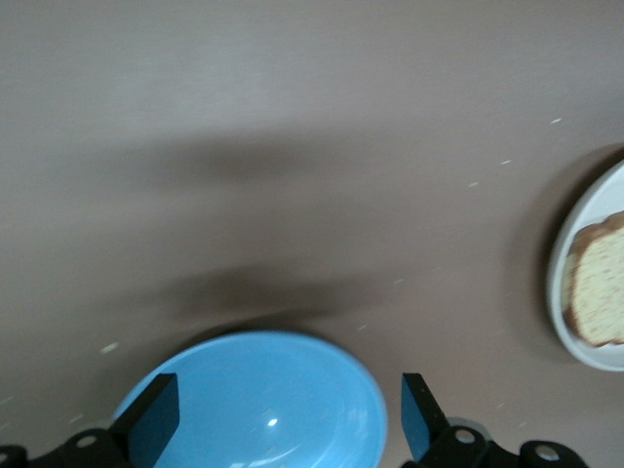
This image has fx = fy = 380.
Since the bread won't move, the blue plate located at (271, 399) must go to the right in the image to meet it.
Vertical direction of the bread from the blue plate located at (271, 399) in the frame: up
